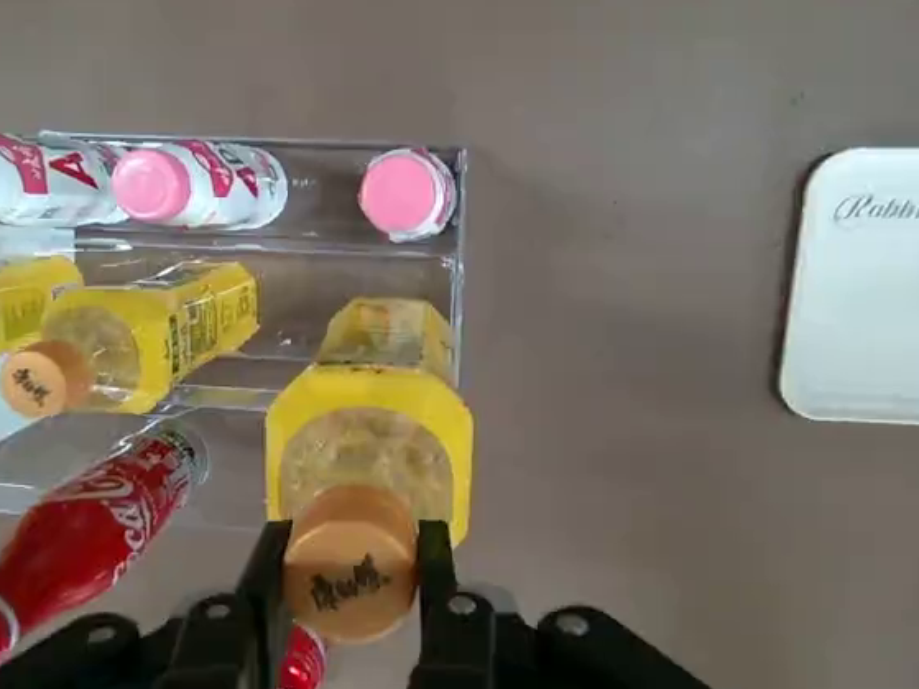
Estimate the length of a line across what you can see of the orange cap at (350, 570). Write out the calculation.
Real size ≈ 3.2 cm
Endpoints: (350, 485), (350, 642)
Size in the image = 642 - 485 = 157 px
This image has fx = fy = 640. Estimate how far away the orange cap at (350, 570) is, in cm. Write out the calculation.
Depth = focal length * real size / size in the image = 640 * 3.2 / 157 = 13.0 cm
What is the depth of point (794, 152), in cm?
49.9
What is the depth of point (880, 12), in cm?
47.5
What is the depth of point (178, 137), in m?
0.54
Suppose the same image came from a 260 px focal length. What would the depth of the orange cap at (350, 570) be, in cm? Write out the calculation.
Depth = focal length * real size / size in the image = 260 * 3.2 / 157 = 5.3 cm
